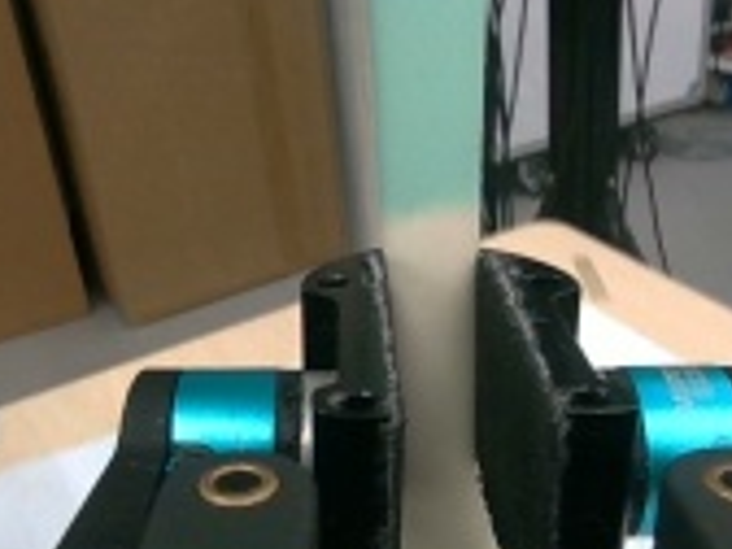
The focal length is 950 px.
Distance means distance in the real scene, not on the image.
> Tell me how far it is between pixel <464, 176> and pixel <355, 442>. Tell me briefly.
Best guess: 3.2 centimetres.
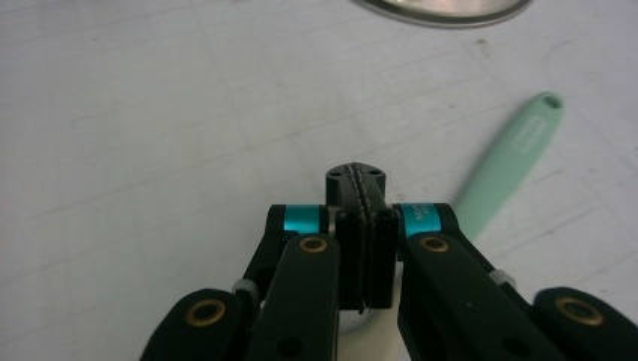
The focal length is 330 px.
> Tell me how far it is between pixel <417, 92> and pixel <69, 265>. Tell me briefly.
Best guess: 15.7 centimetres.
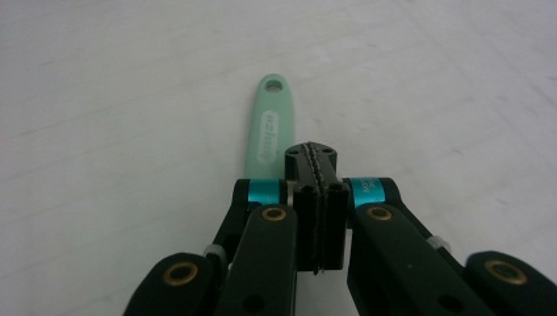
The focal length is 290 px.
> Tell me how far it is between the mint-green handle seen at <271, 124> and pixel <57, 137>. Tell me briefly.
Best guess: 9.3 centimetres.
